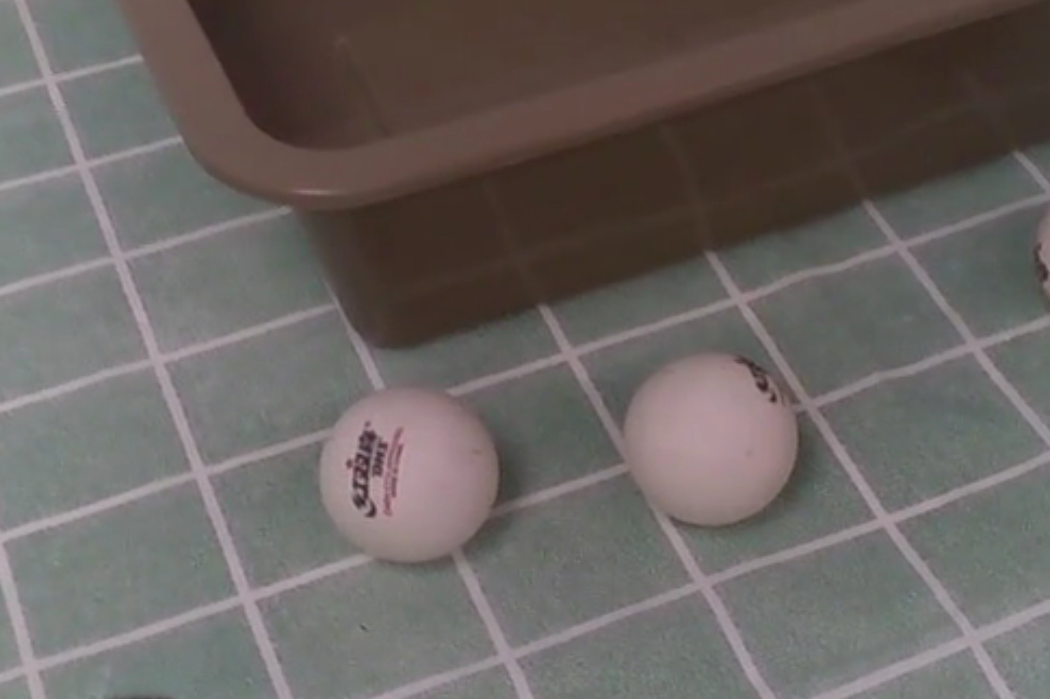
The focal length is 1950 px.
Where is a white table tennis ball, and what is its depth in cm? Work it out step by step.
Pixel: (412, 472)
Opposite edges: (319, 476), (499, 476)
Apparent size = 499 - 319 = 180 px
Real size: about 3.9 cm
Distance = focal length * real size / apparent size = 1950 * 3.9 / 180 = 42.2 cm
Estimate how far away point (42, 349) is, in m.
0.49
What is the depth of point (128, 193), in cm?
52.8
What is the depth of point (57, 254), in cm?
51.2
